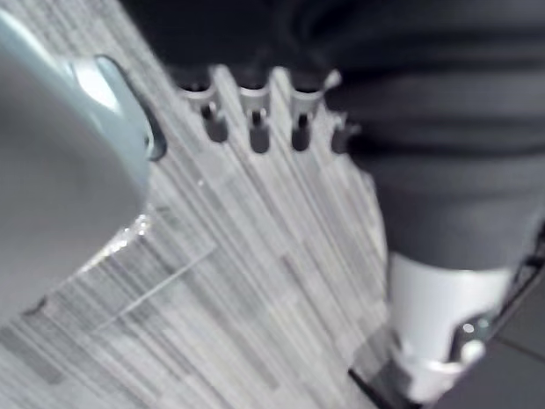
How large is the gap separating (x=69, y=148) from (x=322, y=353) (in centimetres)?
86.9

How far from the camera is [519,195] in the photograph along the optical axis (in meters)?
0.073

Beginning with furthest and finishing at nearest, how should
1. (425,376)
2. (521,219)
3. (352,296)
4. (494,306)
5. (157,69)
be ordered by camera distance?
(352,296)
(157,69)
(425,376)
(494,306)
(521,219)

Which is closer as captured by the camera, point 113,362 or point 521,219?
point 521,219

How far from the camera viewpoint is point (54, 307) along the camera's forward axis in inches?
20.68

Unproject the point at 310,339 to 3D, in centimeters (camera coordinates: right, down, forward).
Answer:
(11.4, 40.1, 78.8)

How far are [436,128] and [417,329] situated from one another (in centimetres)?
9.6

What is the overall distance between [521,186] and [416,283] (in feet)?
0.173

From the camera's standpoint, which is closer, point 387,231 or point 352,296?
point 387,231

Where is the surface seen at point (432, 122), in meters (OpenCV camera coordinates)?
(0.041, -0.021, 0.068)

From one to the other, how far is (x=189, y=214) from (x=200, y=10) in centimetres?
57.3

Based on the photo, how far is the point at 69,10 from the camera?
485 mm

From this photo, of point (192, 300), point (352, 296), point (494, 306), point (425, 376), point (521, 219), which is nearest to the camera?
point (521, 219)

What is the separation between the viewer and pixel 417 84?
2.43 inches

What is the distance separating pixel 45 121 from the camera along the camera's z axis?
0.399 ft

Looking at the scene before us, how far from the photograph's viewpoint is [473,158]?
0.071 meters

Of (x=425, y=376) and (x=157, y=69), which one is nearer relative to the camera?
(x=425, y=376)

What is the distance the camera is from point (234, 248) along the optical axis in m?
0.659

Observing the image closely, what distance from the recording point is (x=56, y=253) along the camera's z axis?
166 millimetres

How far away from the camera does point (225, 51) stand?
72 mm

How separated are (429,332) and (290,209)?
0.596 m

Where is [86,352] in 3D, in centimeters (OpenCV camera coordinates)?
(-38.8, 30.8, 55.4)

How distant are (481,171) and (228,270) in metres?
0.636
